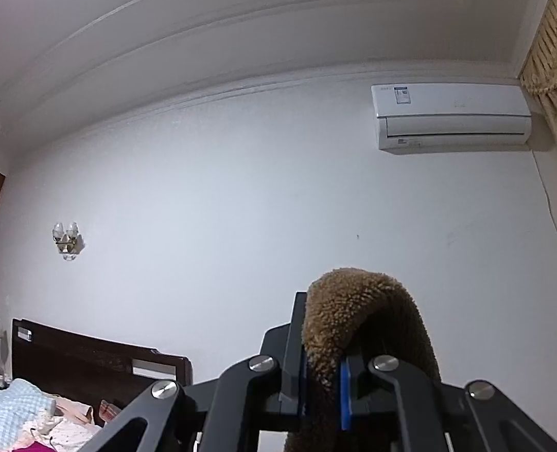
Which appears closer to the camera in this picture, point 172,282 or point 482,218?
point 482,218

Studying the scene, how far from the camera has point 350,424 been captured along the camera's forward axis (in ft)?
0.221

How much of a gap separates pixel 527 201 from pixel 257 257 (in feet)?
4.428

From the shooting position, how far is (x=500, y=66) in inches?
57.13

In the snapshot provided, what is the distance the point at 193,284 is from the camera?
1.495 metres

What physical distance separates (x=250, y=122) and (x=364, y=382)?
1812mm

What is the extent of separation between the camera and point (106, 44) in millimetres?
1617

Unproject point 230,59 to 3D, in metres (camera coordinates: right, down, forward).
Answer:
(-0.325, -1.028, 1.776)

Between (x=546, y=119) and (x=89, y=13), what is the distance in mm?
2786

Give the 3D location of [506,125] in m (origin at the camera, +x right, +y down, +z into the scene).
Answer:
(1.100, -0.498, 1.201)

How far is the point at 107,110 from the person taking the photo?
7.169ft

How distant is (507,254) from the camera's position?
115.2cm

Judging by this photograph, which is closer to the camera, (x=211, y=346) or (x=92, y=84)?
(x=211, y=346)

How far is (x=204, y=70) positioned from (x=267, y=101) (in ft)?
1.679

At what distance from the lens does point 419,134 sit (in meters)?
1.354

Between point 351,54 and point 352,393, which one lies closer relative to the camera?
point 352,393

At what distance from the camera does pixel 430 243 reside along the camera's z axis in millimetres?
1273

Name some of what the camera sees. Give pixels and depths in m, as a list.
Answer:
- brown fleece garment (358,317): 0.095 m
- white air conditioner (451,119): 1.252 m
- dark headboard (90,358): 1.466 m
